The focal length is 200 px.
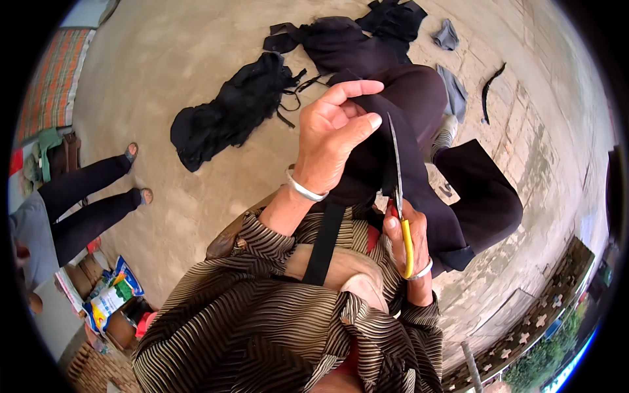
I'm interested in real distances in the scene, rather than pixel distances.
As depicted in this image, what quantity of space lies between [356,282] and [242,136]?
2.105ft

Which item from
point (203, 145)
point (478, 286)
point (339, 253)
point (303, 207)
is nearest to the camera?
point (303, 207)

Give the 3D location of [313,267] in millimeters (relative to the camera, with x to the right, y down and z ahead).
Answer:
(-4, 105, 290)

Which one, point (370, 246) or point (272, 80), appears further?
point (272, 80)

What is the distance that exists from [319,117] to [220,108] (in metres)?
0.639

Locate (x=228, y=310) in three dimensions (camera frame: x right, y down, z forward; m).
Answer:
(-0.089, 0.115, 0.168)

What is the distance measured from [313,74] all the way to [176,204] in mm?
922

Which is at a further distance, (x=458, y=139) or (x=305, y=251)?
(x=458, y=139)

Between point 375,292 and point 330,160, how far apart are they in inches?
9.40

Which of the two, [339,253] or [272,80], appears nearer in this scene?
[339,253]

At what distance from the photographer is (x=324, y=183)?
0.671ft

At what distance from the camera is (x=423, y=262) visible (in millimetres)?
249

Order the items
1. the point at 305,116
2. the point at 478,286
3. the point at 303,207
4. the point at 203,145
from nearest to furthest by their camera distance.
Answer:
1. the point at 305,116
2. the point at 303,207
3. the point at 203,145
4. the point at 478,286

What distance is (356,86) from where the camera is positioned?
17.7 centimetres

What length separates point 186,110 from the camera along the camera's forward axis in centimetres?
67.4

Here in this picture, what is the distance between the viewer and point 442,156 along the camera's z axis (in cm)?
55.1

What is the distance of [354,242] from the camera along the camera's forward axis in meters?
0.312

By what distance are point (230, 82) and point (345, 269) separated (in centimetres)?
74.2

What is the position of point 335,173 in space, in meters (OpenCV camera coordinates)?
(0.020, -0.024, 0.199)

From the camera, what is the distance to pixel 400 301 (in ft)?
1.027

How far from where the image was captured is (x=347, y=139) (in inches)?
6.83

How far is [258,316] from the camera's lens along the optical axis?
17.5 centimetres

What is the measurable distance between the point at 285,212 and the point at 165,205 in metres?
1.047
